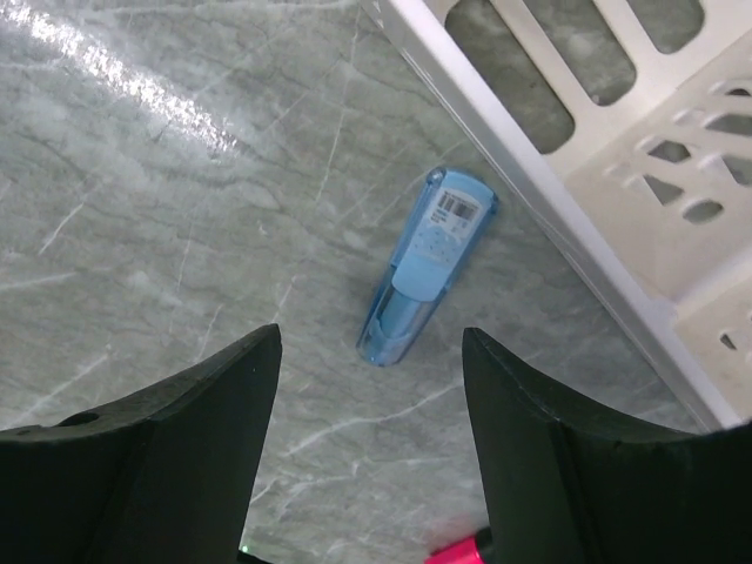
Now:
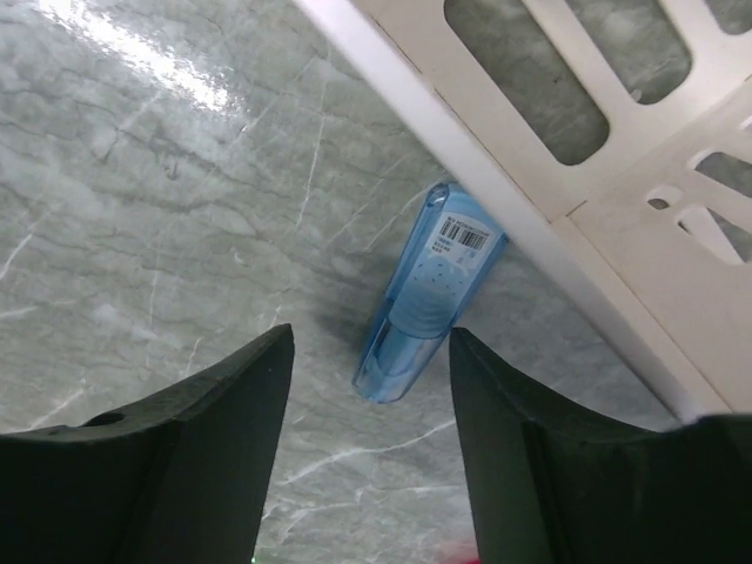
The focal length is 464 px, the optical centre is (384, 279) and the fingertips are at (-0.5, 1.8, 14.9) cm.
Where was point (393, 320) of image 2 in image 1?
[395, 284]
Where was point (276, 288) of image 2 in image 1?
[294, 258]
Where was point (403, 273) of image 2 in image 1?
[406, 241]
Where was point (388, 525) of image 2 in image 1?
[381, 501]
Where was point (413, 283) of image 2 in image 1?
[413, 250]
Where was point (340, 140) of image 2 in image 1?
[356, 128]
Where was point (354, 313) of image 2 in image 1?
[360, 283]
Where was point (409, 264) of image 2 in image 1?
[411, 234]
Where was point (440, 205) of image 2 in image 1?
[438, 182]
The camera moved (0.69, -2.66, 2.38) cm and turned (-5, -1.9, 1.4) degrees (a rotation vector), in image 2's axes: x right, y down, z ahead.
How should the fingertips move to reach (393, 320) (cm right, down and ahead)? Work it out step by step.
In image 1: (395, 284)
Lens distortion: small
Corrected for the turn = (395, 284) rotated by (5, 1.9, -1.4) degrees = (410, 243)
Shift in y = 243 - 320 = -77 px
Pixels from centre = 243 - 279 = -36 px
Depth = (focal length * move down - pixels from centre * move ahead) / shift = (464 * (-2.66) - (-36) * 2.38) / (-77) = (-1234.24 - (-85.68)) / (-77) = -1148.56 / (-77) = 14.9 cm
Right of the camera = (x - centre x) * depth / focal length = (393 - 384) * 14.9 / 464 = 0.3 cm
Down from the camera = (y - centre y) * depth / focal length = (320 - 279) * 14.9 / 464 = 1.3 cm
Offset = (right, down, depth) - fingertips = (0.3, 1.3, 14.9) - (-0.5, 1.8, 14.9) = (0.8, -0.5, 0.0) cm
Between the fingers? yes
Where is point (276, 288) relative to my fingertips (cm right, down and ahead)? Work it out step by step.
In image 1: (294, 258)
Lens distortion: small
Corrected for the turn = (294, 258) rotated by (5, 1.9, -1.4) degrees = (308, 219)
Shift in y = 219 - 288 = -69 px
Pixels from centre = 219 - 279 = -60 px
Depth = (focal length * move down - pixels from centre * move ahead) / shift = (464 * (-2.66) - (-60) * 2.38) / (-69) = (-1234.24 - (-142.8)) / (-69) = -1091.44 / (-69) = 15.8 cm
Right of the camera = (x - centre x) * depth / focal length = (276 - 384) * 15.8 / 464 = -3.7 cm
Down from the camera = (y - centre y) * depth / focal length = (288 - 279) * 15.8 / 464 = 0.3 cm
Offset = (right, down, depth) - fingertips = (-3.7, 0.3, 15.8) - (-0.5, 1.8, 14.9) = (-3.2, -1.5, 0.9) cm
Between the fingers? no
